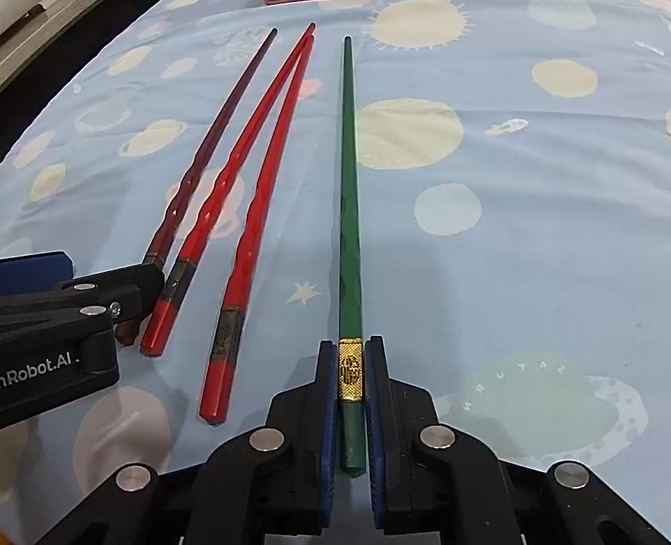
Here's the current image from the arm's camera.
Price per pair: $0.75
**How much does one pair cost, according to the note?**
One pair costs $0.75.

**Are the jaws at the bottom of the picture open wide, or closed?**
They are closed, or very nearly so, around the item between them.

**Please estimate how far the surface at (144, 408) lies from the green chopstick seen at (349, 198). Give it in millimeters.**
Approximately 109 millimeters.

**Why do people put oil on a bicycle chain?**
Oil reduces friction and helps keep the chain from wearing out or rusting.

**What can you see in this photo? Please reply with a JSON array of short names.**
["chopsticks", "patterned cloth", "black gripper at the bottom", "part of another black gripper at the left"]

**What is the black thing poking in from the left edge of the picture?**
Part of another robot gripper

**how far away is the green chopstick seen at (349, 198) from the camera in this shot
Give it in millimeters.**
I'd say 165 millimeters.

